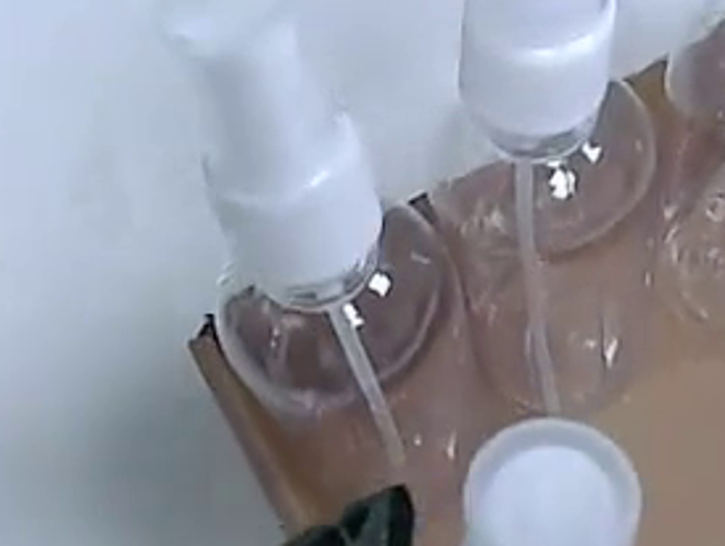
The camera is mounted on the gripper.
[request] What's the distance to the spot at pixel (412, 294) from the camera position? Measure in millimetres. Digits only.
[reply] 204
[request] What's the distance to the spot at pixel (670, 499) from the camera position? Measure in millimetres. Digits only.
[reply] 268
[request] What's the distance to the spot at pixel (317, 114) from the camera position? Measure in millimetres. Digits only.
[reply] 166
